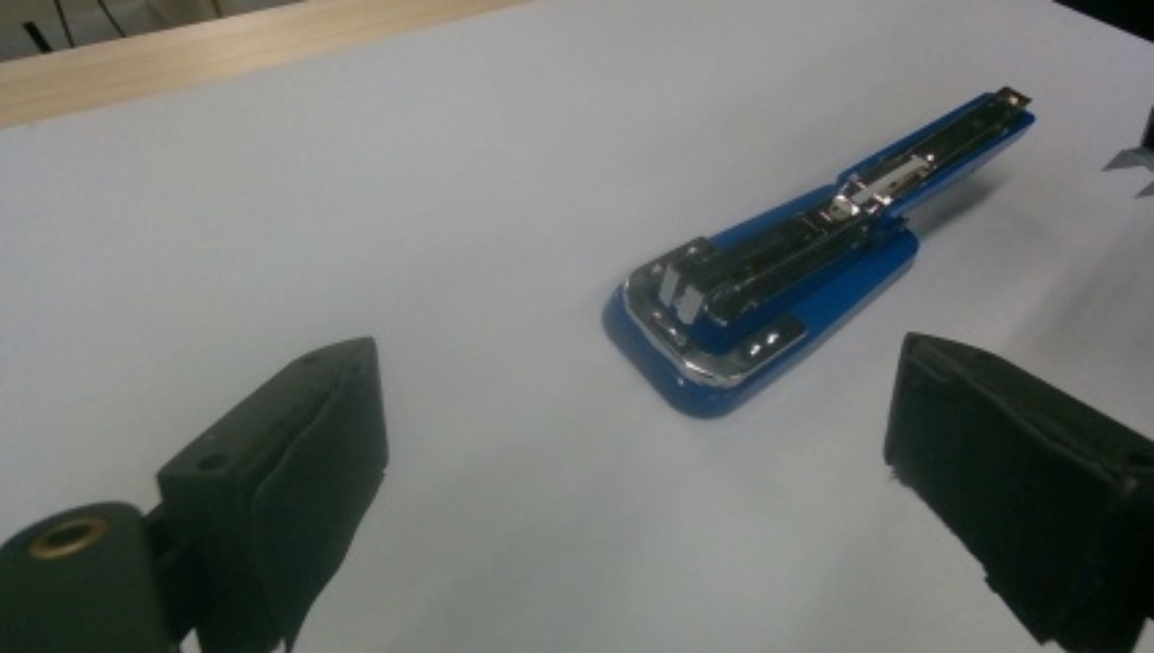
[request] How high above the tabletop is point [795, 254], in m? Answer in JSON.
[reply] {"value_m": 0.028}
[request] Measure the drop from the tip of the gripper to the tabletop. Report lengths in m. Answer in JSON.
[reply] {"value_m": 0.073}
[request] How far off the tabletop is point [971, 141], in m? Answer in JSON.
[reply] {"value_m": 0.035}
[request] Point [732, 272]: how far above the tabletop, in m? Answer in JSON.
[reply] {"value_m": 0.032}
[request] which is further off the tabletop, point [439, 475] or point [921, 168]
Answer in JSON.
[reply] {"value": "point [921, 168]"}
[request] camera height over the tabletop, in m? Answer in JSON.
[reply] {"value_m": 0.167}
